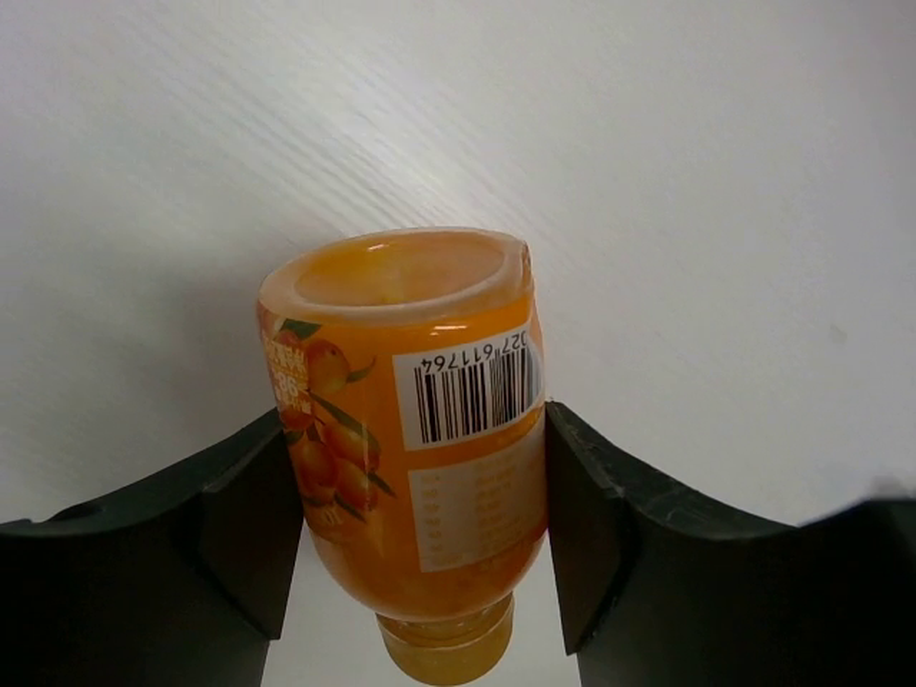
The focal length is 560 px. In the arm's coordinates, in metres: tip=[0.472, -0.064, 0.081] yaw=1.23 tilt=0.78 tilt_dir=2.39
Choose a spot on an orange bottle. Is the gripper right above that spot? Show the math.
Orange bottle: pixel (402, 335)
Going straight down, the gripper lands at: (427, 412)
Gap right in the image ≈ -0.021 m
Gap up in the image ≈ 0.029 m
Image right, in the arm's axes = (cos(yaw), sin(yaw)) = (cos(1.23), sin(1.23)) = (0.334, 0.942)
Image up, in the arm's axes = (-sin(yaw), cos(yaw)) = (-0.942, 0.334)
Move = gap right × image right + gap up × image up = -0.021 × (0.334, 0.942) + 0.029 × (-0.942, 0.334) = (-0.034, -0.010) m
New position = tip + move = (0.472, -0.064) + (-0.034, -0.010) = (0.438, -0.074) m
Distance to move = √((-0.034)² + (-0.010)²) = 0.035 m
Lined up (within 0.02 m)? 0.035 ≥ 0.02, so no
